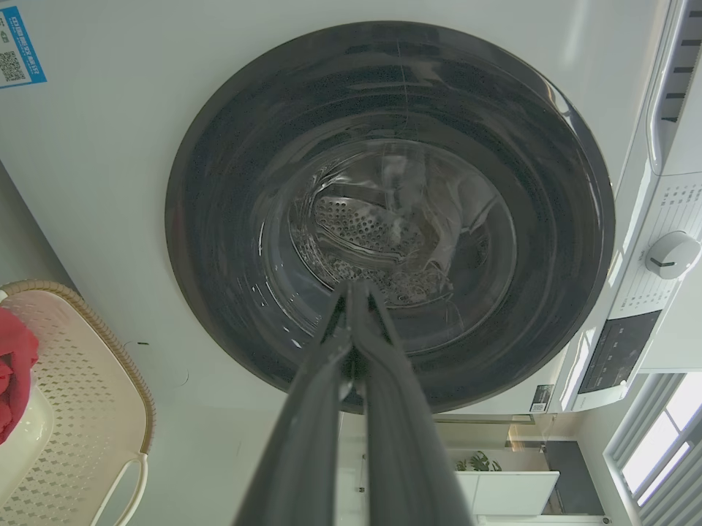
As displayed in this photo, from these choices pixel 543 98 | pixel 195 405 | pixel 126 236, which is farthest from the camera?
pixel 195 405

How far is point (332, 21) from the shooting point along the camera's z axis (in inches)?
12.08

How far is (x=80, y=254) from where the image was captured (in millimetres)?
454

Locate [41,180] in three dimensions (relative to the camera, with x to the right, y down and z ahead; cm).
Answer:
(-36.5, -9.8, 40.9)

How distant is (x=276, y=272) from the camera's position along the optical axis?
45.1 cm

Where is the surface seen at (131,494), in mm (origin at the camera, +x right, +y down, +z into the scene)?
(-293, 310, 447)

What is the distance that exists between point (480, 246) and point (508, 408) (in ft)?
0.88

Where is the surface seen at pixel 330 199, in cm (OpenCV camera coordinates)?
(-2.4, -7.6, 42.5)

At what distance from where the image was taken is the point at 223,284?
42.0 centimetres

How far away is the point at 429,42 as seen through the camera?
0.982 ft

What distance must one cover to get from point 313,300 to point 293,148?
219 millimetres

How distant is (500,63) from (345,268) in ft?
0.94

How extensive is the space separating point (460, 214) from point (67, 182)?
17.83 inches

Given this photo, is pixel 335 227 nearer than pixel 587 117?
No

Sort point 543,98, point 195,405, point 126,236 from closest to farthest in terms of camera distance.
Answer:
point 543,98 → point 126,236 → point 195,405

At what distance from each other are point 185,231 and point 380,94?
245 mm

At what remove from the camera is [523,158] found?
0.33 meters

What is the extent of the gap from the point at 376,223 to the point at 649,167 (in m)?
0.29

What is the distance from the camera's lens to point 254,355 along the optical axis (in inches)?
18.54

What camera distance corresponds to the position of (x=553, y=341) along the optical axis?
0.41m

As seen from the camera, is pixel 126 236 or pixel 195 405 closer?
pixel 126 236

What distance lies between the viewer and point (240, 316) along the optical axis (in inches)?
17.43
